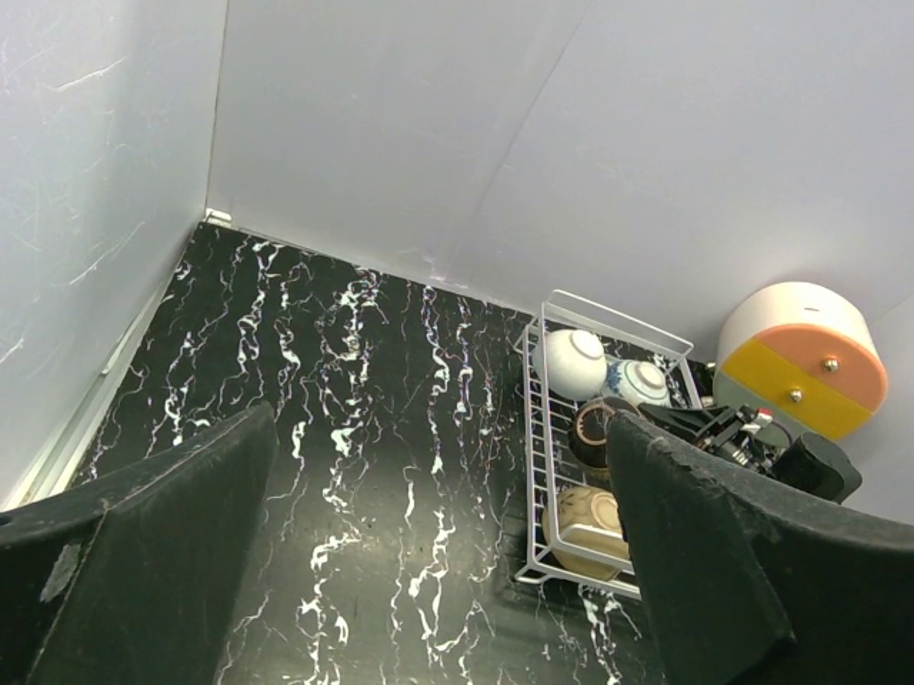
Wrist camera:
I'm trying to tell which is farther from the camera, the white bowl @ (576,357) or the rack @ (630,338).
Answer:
the rack
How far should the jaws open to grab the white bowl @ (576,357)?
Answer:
10.6 centimetres
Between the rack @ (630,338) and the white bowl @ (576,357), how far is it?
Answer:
30.4 centimetres
